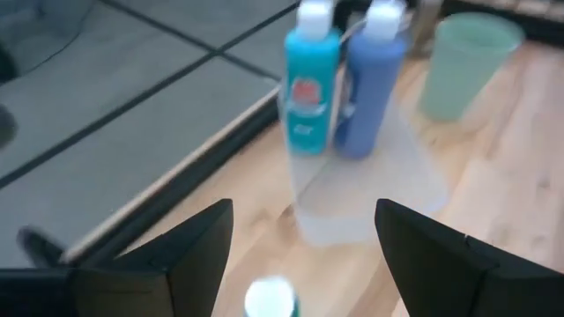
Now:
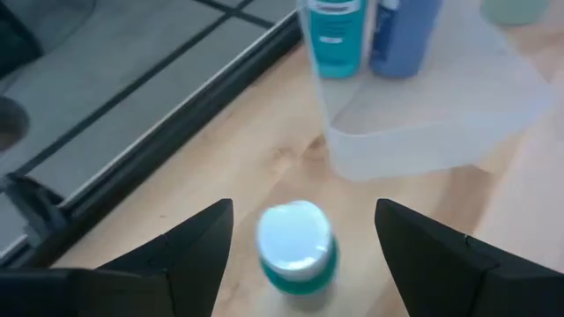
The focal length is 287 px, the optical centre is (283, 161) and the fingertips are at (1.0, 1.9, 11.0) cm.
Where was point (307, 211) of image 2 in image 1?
[279, 286]
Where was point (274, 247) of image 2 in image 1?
[256, 312]
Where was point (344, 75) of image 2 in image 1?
[312, 153]
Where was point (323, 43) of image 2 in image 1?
[297, 131]
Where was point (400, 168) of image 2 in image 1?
[351, 239]
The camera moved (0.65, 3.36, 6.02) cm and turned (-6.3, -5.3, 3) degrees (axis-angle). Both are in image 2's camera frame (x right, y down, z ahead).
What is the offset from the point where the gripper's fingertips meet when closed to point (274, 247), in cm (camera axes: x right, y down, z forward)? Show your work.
In image 1: (256, 312)
Lens distortion: small, but the shift is too small to rely on once the turn is undone
Depth by eye ≈ 12.9 cm
Right of the camera = (x - centre x) × depth / focal length = (274 - 283) × 12.9 / 287 = -0.4 cm
Down from the camera = (y - centre y) × depth / focal length = (247 - 161) × 12.9 / 287 = 3.9 cm
From the fingertips = (right, down, depth) - fingertips = (-0.4, 3.9, 12.9) - (1.0, 1.9, 11.0) = (-1.4, 2.0, 1.9) cm
Would the fingertips close on that exact spot? no
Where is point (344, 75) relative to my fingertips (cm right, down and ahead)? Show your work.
In image 1: (312, 153)
Lens distortion: small
With the camera's turn undone = (312, 153) rotated by (6.3, 5.3, -3) degrees = (338, 119)
Parallax in y = 119 - 75 = 44 px
Pixels from centre = 119 - 161 = -42 px
Depth = (focal length × move down - pixels from centre × move ahead) / parallax = (287 × 3.36 - (-42) × 6.02) / 44 = (964.32 - (-252.84)) / 44 = 1217.16 / 44 = 27.7 cm
Right of the camera = (x - centre x) × depth / focal length = (344 - 283) × 27.7 / 287 = 5.9 cm
Down from the camera = (y - centre y) × depth / focal length = (75 - 161) × 27.7 / 287 = -8.3 cm
From the fingertips = (right, down, depth) - fingertips = (5.9, -8.3, 27.7) - (1.0, 1.9, 11.0) = (4.9, -10.2, 16.7) cm
Would the fingertips close on that exact spot? no
